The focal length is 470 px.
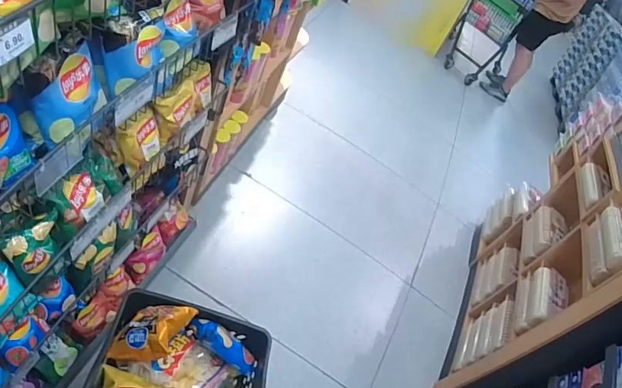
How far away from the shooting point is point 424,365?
6.105ft

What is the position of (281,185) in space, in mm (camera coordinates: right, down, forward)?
(-130, -36, 2098)

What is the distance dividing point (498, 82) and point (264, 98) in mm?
2271

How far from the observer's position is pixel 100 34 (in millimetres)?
675

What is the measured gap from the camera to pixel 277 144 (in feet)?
7.326

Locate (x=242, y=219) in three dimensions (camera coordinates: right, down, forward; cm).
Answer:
(-28.1, 10.6, 190.3)

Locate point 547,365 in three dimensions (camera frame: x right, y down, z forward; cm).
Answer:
(79.9, 47.5, 131.3)

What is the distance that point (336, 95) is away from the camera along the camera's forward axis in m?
2.686

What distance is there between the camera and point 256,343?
1095 millimetres

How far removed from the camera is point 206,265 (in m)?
1.726

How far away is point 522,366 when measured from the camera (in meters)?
1.376

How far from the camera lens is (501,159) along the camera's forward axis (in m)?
2.998

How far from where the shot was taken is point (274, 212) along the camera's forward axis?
78.85 inches
